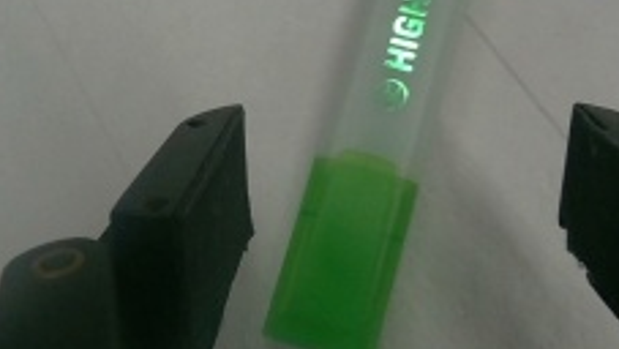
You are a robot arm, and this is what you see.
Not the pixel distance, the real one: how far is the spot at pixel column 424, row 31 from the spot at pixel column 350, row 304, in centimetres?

Approximately 6.2 centimetres.

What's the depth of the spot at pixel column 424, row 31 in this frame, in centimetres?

Approximately 13.1 centimetres.

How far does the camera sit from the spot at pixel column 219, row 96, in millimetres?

Approximately 150 millimetres.

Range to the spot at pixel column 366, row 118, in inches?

Approximately 5.1 inches.

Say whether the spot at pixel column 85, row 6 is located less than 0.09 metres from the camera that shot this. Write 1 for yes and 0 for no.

0

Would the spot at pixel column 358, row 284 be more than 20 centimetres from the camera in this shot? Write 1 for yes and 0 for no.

0

